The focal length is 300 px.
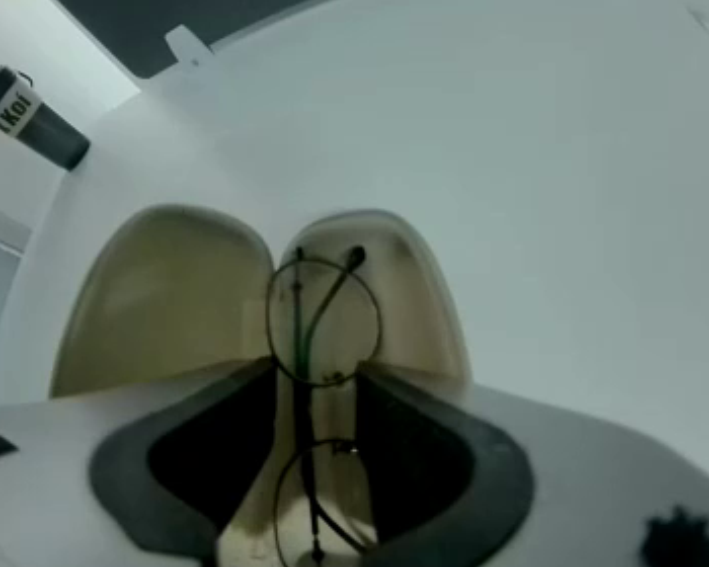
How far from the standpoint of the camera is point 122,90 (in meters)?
0.401

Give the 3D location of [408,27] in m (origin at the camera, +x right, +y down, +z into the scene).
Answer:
(0.055, -0.221, 0.210)

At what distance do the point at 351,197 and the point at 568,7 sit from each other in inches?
10.03

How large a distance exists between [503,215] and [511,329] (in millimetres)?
57

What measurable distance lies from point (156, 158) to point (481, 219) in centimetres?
31.1

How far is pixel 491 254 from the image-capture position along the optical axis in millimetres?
148

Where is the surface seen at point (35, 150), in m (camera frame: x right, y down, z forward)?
(-0.483, -0.174, 0.289)

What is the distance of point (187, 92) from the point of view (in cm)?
29.2

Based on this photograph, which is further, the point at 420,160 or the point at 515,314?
the point at 420,160

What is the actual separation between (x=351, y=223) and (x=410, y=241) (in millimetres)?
31

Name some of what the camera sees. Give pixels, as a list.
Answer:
- dark bottle (29,120)
- white table (637,134)
- open beige glasses case (165,298)

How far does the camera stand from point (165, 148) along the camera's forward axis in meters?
0.265

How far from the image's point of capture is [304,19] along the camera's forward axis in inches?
10.34

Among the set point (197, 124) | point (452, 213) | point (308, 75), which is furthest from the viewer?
point (197, 124)

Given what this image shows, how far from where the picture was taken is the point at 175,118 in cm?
28.0

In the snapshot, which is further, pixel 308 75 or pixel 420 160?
pixel 308 75

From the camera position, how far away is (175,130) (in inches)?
10.61

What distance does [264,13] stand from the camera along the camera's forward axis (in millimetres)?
254
